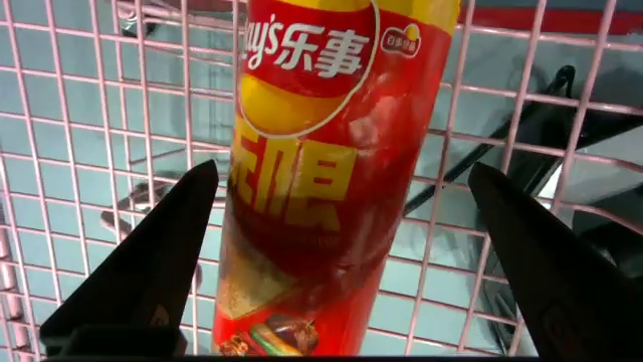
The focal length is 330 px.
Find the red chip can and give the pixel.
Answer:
(322, 201)

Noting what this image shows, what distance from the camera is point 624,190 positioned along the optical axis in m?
0.509

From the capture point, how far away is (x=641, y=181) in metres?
0.503

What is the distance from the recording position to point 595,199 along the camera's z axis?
1.699 feet

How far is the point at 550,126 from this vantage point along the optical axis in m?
0.599

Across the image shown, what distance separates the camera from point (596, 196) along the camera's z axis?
51.6 cm

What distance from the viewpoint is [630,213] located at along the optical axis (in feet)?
1.679
